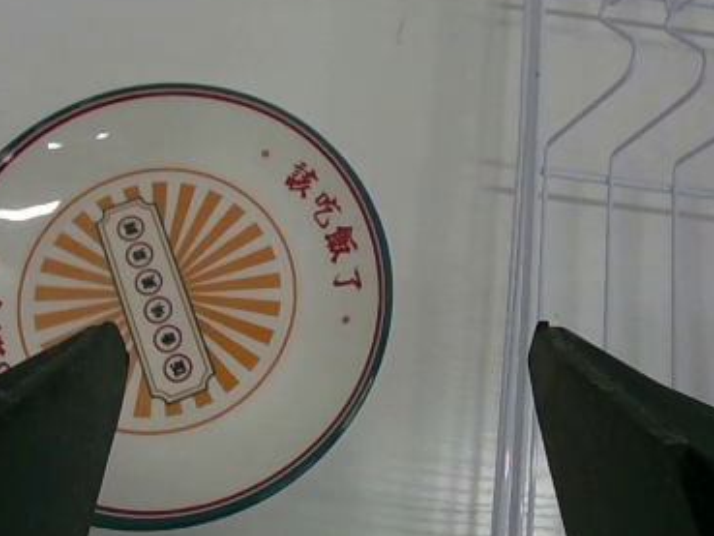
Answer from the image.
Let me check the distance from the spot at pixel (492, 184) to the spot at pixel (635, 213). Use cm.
approx. 7 centimeters
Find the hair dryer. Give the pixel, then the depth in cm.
no hair dryer in view
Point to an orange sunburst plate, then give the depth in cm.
(157, 302), 35 centimeters
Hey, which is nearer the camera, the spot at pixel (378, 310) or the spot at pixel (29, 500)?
the spot at pixel (29, 500)
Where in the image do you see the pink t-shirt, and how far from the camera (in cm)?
not in this picture
